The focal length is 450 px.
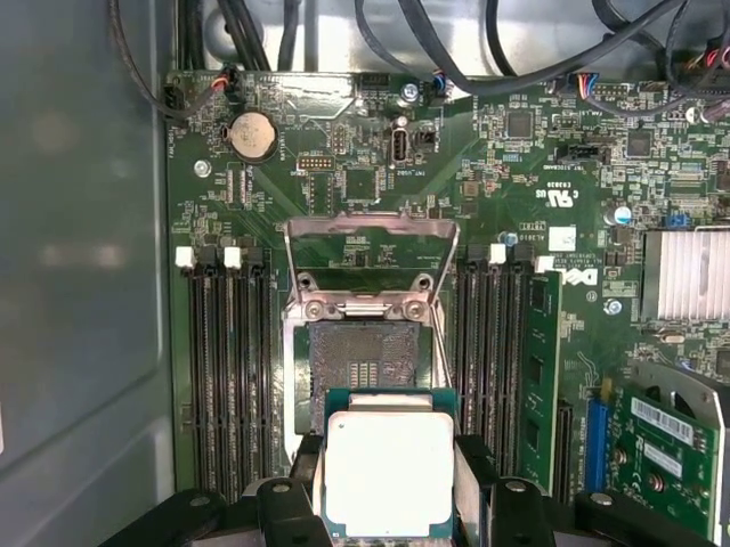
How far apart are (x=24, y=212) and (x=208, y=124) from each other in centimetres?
10.4

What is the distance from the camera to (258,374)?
0.21 metres

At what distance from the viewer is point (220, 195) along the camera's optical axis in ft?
0.68

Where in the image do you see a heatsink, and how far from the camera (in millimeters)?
(684, 275), 208 millimeters

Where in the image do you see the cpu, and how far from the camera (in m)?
[388,472], 0.149 m

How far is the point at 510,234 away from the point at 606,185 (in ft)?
0.18

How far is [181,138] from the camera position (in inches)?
8.10

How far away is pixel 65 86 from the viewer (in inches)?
5.34

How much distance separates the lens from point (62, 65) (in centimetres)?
13.4

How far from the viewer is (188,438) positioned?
0.22 m

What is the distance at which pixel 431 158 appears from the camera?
0.21 m

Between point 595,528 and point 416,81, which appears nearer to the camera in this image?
point 595,528

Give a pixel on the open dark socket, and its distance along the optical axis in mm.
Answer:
(365, 359), 214 mm

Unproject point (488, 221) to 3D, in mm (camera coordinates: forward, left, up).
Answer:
(214, -60, 28)

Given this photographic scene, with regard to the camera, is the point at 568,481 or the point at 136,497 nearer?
the point at 136,497

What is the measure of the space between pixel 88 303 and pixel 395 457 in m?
0.11

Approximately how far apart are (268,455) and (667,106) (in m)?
0.25

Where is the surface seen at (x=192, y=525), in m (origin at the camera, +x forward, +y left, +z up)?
(0.095, 0.036, -0.052)

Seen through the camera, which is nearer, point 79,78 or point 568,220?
point 79,78

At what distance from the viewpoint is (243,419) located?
0.21 m
